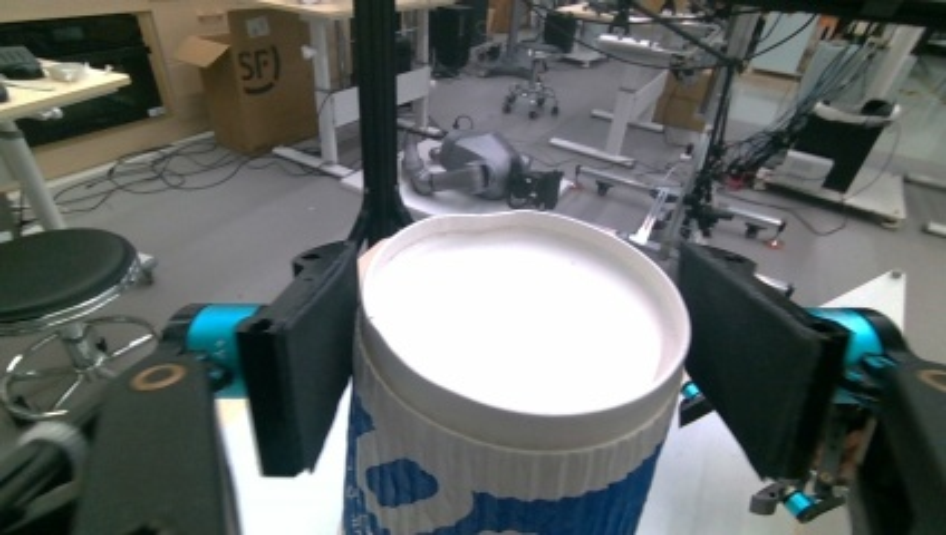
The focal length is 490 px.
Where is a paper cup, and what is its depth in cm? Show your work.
Location: (523, 337)
Edges: (356, 367), (679, 384)
Apparent span = sqrt((679 - 356)^2 + (384 - 367)^2) = 323 px
Physical span: about 5.5 cm
Distance = focal length * physical span / apparent span = 490 * 5.5 / 323 = 8.3 cm
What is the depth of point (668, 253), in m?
1.835
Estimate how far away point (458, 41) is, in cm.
394.2
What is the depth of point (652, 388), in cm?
7.4
